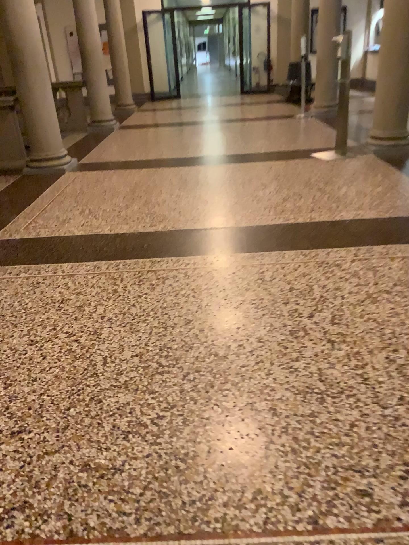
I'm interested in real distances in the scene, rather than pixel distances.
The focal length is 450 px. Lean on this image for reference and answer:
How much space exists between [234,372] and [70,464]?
74cm

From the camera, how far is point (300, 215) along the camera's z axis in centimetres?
364

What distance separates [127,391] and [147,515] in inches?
22.7

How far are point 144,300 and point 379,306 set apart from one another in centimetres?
125

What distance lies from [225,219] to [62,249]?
50.8 inches

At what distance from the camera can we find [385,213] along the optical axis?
3537 mm

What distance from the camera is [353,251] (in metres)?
2.97

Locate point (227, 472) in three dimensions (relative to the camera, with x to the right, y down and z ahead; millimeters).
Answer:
(80, 678, 1487)

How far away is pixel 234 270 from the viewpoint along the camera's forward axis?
2816 mm

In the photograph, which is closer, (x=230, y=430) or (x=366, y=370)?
(x=230, y=430)

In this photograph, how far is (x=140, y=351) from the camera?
6.97 ft

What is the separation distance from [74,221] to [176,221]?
0.90 meters

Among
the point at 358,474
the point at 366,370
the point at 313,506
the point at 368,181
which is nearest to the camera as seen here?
the point at 313,506

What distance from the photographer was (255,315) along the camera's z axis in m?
2.33

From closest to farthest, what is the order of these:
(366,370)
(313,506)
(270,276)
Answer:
(313,506) → (366,370) → (270,276)

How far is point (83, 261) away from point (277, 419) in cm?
189

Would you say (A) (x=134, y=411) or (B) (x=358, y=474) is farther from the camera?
(A) (x=134, y=411)

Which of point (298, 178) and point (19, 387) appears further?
point (298, 178)

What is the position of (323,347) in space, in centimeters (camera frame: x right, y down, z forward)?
(55, 37, 206)

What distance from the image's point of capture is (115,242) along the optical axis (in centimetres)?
337

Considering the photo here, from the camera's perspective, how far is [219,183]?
4570mm

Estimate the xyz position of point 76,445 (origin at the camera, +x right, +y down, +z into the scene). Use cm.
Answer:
(-46, 64, 163)

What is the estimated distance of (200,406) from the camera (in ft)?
5.82
